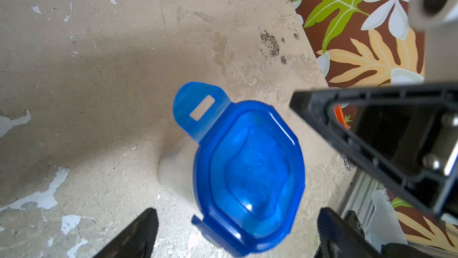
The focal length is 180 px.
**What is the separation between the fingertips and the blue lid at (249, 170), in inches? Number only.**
1.0

